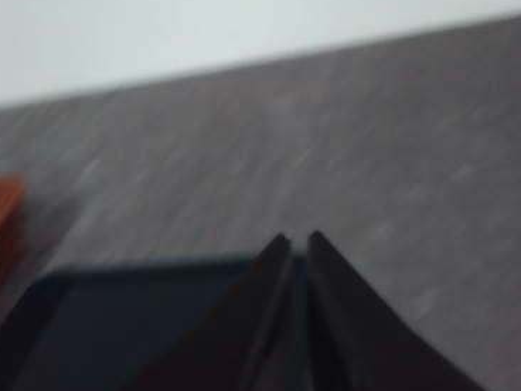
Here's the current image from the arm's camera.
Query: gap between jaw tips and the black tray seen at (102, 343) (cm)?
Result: 40.5
